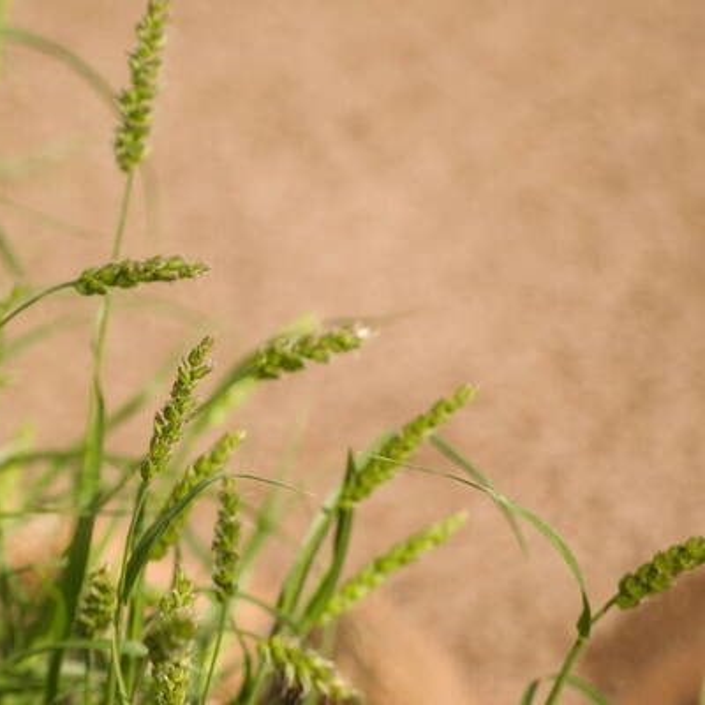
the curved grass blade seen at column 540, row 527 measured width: 0.3 centimeters
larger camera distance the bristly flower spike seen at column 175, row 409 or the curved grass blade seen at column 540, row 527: the curved grass blade
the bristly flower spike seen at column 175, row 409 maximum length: 4.2 centimeters
